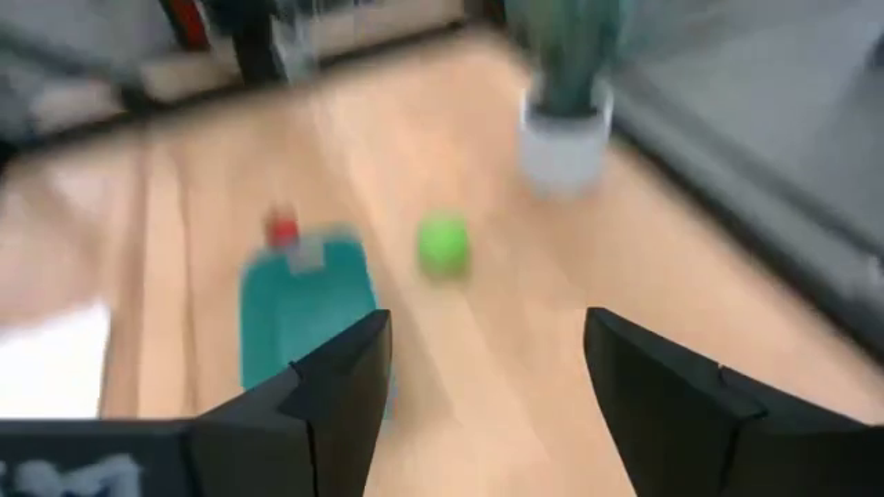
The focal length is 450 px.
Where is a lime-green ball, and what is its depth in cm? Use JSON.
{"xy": [444, 240], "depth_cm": 39.9}
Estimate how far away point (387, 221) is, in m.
0.46
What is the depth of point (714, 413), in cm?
6.1
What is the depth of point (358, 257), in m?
0.41
